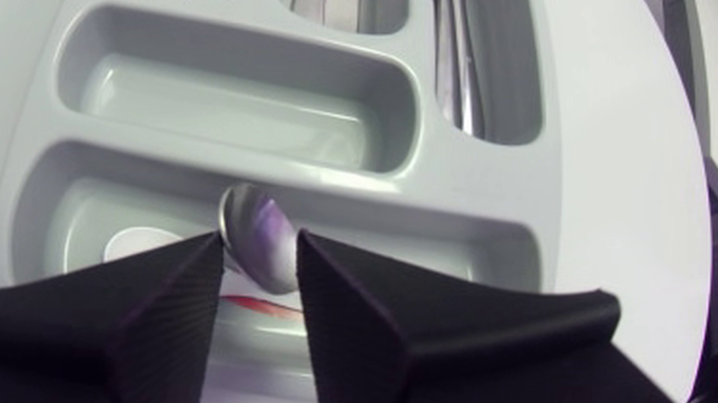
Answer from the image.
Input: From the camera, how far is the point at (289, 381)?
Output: 5.1 inches
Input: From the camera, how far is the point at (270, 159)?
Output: 5.2 inches
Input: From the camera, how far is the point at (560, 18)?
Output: 10.3 inches
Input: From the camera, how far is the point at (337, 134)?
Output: 6.8 inches
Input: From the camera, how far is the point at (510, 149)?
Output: 6.4 inches
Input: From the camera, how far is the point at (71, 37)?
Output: 4.5 inches
